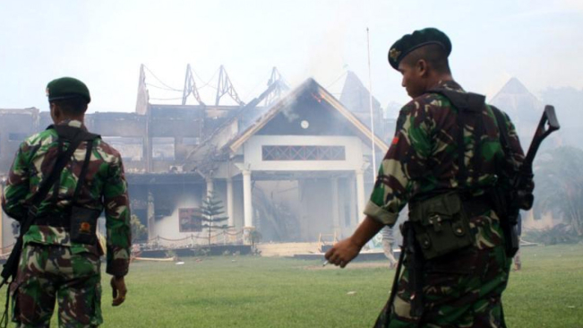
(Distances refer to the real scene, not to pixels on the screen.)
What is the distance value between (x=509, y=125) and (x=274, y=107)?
25985 mm

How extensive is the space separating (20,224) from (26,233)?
7.5 inches

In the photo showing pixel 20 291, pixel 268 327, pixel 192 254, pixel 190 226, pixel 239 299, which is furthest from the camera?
pixel 190 226

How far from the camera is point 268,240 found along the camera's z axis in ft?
118

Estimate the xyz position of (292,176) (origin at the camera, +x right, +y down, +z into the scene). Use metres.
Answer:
(0.04, 0.60, 33.28)

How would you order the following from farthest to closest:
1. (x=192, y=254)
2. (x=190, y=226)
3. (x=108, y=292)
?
(x=190, y=226)
(x=192, y=254)
(x=108, y=292)

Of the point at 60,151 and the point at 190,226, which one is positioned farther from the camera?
the point at 190,226

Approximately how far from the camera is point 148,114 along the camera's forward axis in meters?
35.3

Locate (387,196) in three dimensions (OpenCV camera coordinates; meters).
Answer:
(0.42, 0.14, 2.91)

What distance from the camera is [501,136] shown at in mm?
3184

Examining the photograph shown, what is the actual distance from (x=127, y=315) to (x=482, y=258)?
19.1ft

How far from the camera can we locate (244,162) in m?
30.0

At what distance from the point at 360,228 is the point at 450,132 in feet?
1.93

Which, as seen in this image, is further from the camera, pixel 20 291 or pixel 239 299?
pixel 239 299

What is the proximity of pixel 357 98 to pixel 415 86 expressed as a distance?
151ft

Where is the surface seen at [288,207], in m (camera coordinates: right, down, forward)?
(-0.15, 2.42, 37.18)

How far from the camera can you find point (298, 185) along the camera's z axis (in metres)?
36.4

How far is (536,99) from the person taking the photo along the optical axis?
54257mm

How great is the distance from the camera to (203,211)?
98.5ft

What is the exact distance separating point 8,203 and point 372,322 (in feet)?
13.3

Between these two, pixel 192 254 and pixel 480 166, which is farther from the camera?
pixel 192 254

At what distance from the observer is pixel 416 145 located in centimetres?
295

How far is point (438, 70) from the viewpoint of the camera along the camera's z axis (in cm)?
319
